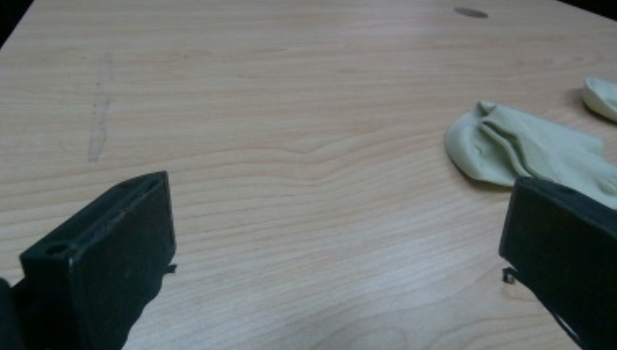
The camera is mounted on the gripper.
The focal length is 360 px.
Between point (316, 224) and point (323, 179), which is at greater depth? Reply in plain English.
point (323, 179)
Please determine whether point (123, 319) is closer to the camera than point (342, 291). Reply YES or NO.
YES
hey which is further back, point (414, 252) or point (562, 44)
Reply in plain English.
Point (562, 44) is the more distant one.
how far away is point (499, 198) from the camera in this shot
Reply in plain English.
About 8.1 inches from the camera.
